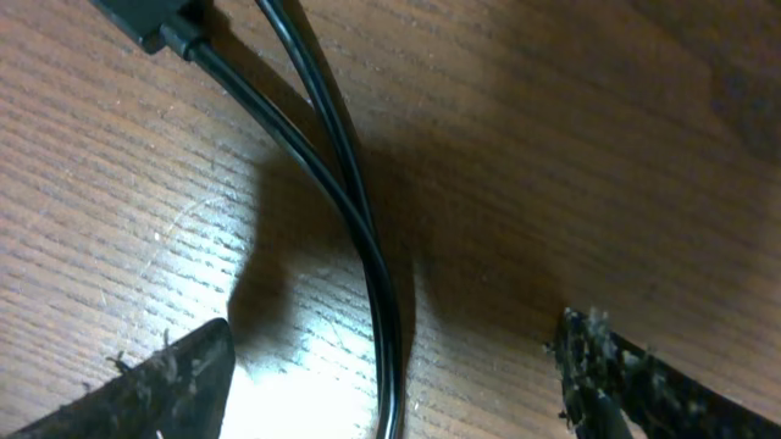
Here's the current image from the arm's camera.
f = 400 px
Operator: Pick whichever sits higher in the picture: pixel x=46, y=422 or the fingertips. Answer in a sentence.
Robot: In the picture, the fingertips appear higher than pixel x=46, y=422.
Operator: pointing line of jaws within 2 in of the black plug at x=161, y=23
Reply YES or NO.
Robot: NO
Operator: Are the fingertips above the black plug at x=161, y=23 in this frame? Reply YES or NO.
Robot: NO.
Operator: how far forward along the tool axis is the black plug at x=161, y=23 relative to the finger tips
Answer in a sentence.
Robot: Projected onto the approach axis, the distance from the fingertips to the black plug at x=161, y=23 comes to 1.4 cm.
